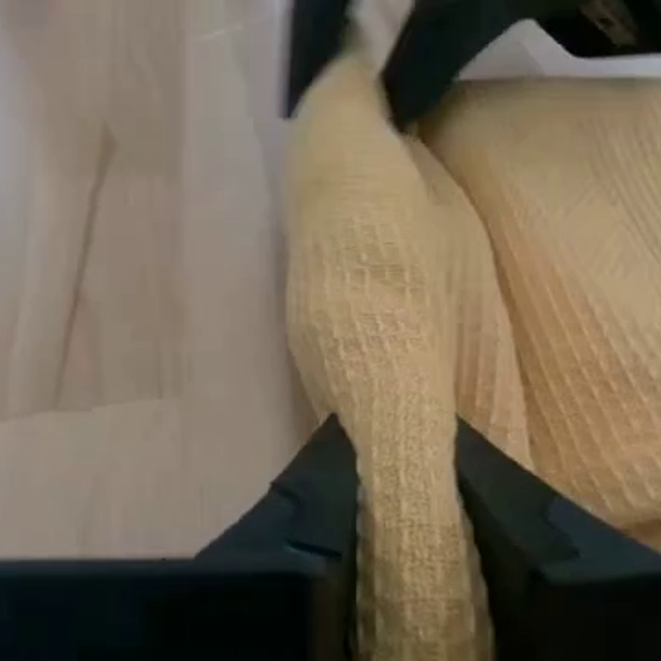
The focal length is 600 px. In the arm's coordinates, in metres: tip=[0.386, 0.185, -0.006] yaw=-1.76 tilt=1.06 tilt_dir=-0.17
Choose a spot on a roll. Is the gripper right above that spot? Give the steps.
Roll: pixel (379, 331)
Where the gripper would land: (401, 436)
Error right in the picture: about -0.004 m
Error up in the picture: about 0.007 m
Picture right, in the arm's axes = (cos(yaw), sin(yaw)) = (cos(-1.76), sin(-1.76)) = (-0.188, -0.982)
Picture up, in the arm's axes = (-sin(yaw), cos(yaw)) = (0.982, -0.188)
Move = error right * picture right + error up * picture up = -0.004 * (-0.188, -0.982) + 0.007 * (0.982, -0.188) = (0.008, 0.003) m
New position = tip + move = (0.386, 0.185) + (0.008, 0.003) = (0.394, 0.188) m
Distance to move = sqrt(0.008^2 + 0.003^2) = 0.009 m
Lined up (within 0.02 m)? 0.009 < 0.02, so yes
